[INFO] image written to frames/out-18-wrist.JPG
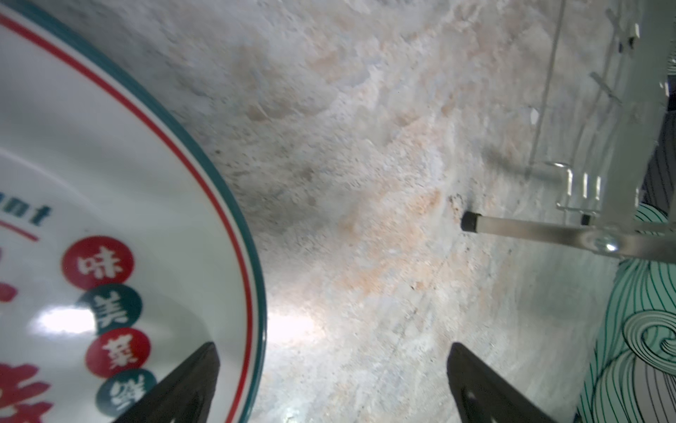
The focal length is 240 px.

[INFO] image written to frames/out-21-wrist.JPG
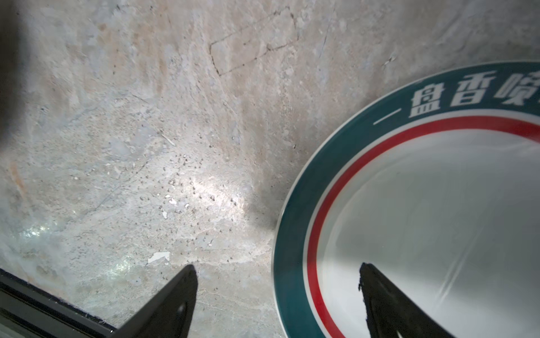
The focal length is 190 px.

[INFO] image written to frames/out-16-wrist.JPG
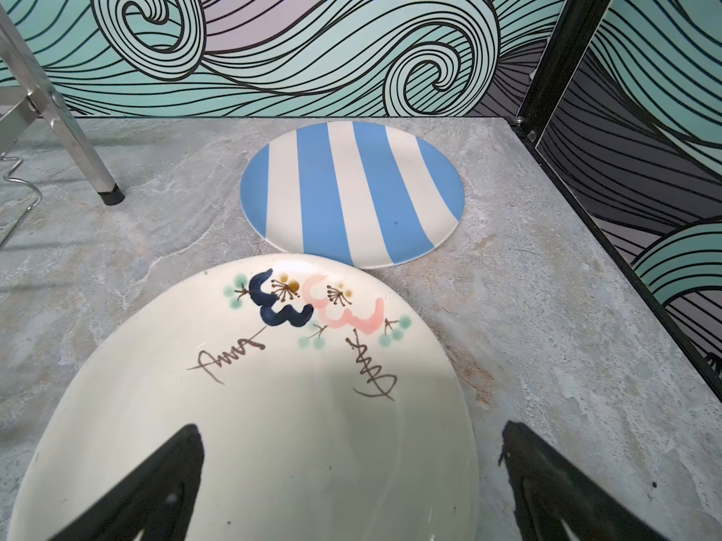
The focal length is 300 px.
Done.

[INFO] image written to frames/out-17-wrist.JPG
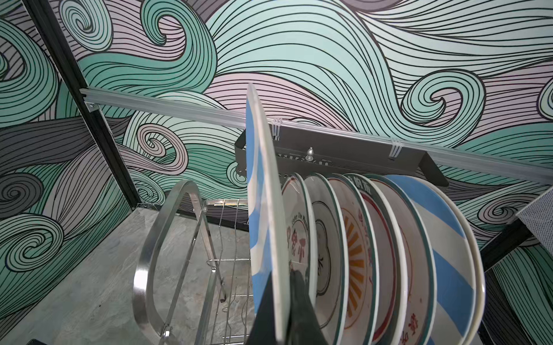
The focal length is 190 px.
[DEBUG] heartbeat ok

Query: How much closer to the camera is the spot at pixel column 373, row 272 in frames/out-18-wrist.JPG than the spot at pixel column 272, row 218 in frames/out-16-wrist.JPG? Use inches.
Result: 3.8 inches
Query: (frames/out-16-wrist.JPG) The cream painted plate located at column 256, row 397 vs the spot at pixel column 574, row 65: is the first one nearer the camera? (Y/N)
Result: Y
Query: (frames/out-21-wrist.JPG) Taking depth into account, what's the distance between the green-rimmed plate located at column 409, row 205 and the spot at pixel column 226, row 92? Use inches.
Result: 5.2 inches
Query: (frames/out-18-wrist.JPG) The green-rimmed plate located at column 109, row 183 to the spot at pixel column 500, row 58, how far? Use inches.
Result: 10.3 inches
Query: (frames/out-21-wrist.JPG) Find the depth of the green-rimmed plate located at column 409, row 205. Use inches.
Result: 4.6 inches
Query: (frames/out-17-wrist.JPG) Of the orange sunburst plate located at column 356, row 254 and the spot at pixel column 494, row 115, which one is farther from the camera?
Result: The spot at pixel column 494, row 115
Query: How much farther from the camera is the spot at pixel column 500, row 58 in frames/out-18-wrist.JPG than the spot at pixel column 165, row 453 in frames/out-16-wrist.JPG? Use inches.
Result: 4.6 inches
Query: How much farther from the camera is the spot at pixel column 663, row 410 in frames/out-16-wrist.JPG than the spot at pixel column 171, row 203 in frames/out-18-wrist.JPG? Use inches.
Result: 3.7 inches
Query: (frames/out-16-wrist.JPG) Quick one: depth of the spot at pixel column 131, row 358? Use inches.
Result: 6.5 inches
